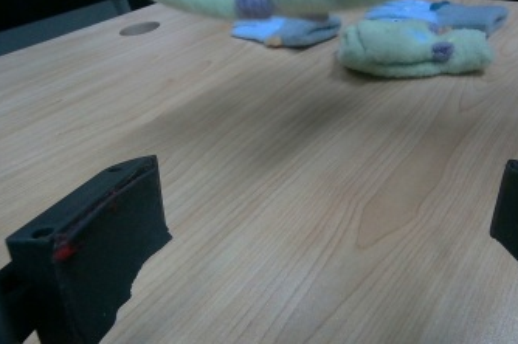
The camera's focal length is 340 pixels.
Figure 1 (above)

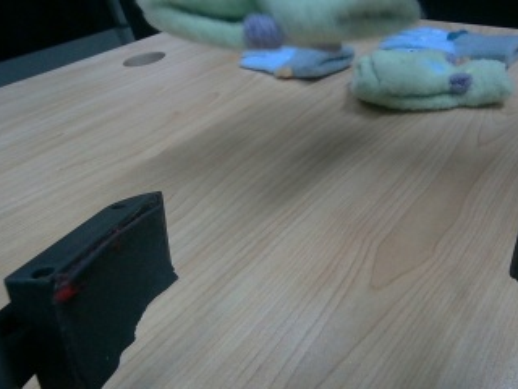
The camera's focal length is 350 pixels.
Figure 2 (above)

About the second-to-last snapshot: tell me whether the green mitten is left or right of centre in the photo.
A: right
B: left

A

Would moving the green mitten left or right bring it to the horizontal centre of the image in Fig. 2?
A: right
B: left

B

